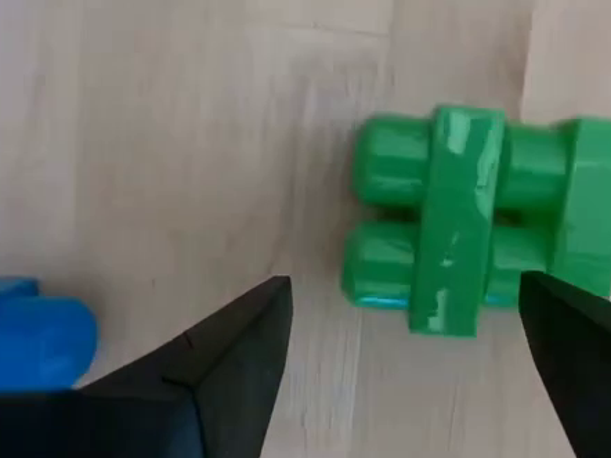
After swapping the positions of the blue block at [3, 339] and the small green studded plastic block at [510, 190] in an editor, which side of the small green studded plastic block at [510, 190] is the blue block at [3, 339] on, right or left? right
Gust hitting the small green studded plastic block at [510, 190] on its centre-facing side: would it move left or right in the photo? right
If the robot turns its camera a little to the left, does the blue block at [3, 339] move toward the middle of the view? yes
